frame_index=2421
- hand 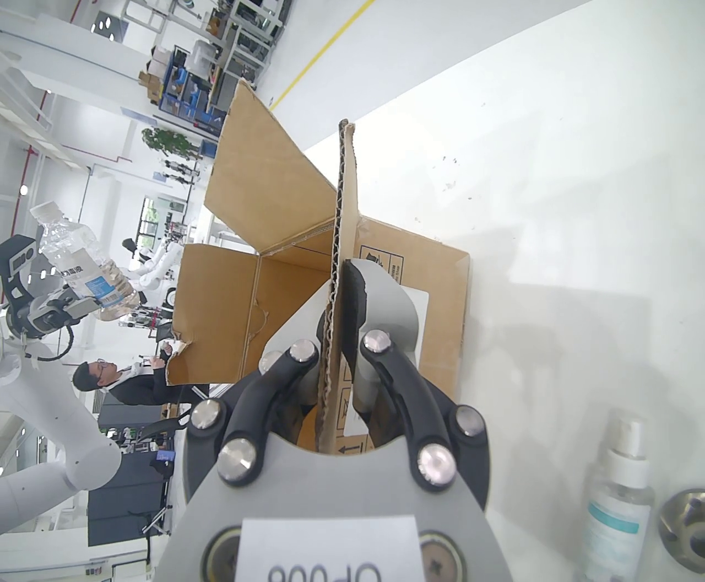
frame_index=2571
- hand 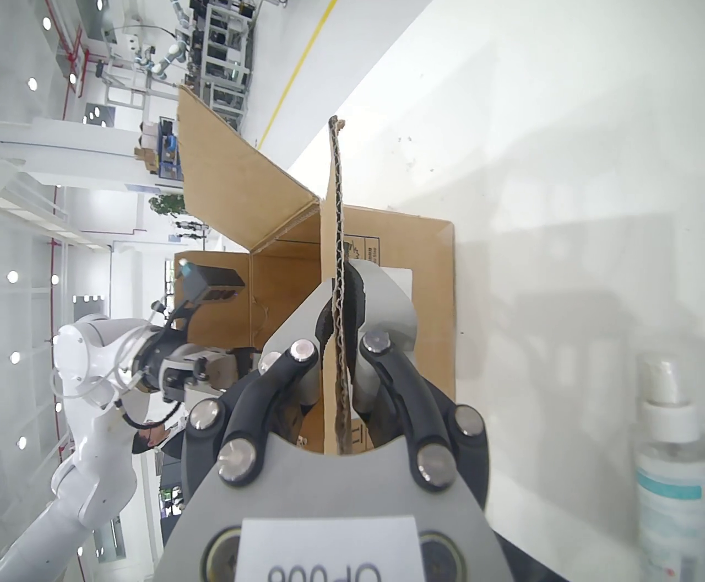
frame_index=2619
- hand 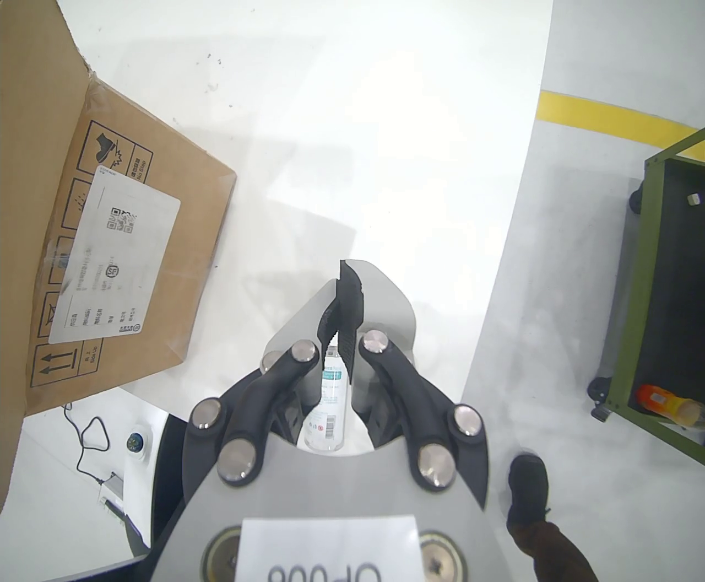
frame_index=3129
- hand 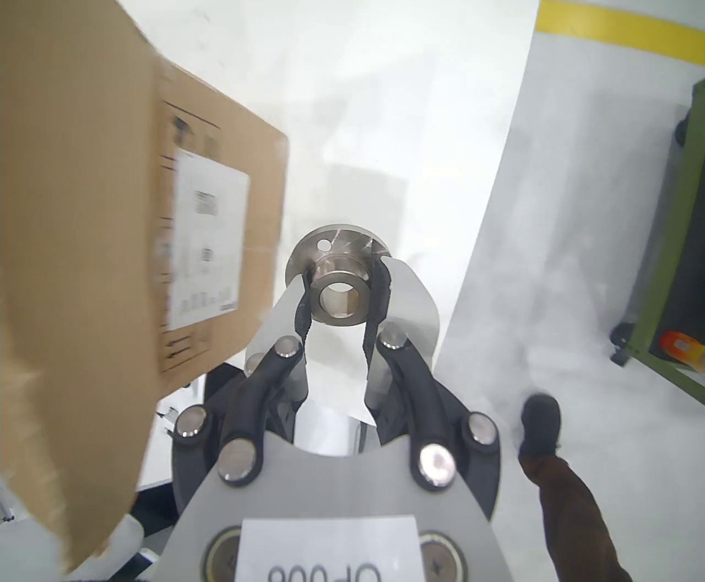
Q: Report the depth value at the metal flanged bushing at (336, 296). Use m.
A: 0.14 m
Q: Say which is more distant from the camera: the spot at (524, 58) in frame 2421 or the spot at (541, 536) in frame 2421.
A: the spot at (524, 58) in frame 2421
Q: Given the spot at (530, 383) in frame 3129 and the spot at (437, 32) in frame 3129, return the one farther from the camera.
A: the spot at (530, 383) in frame 3129
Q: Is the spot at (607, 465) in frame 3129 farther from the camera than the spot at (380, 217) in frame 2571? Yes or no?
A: yes
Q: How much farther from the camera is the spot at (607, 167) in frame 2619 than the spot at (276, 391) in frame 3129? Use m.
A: 0.62 m
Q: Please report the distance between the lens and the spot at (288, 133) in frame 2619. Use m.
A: 0.29 m
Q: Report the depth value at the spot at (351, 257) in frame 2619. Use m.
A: 0.27 m
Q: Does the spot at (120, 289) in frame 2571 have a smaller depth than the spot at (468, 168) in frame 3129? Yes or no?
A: no
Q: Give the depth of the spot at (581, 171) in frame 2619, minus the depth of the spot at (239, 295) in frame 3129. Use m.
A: 0.45 m
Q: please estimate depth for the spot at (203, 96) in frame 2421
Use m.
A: 4.71 m
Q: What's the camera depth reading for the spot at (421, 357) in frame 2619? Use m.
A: 0.25 m
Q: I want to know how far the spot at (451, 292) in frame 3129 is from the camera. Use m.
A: 0.26 m
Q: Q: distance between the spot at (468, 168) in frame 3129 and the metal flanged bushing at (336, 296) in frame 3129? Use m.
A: 0.19 m
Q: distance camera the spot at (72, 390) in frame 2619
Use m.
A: 0.19 m
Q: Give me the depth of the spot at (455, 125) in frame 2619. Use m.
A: 0.25 m
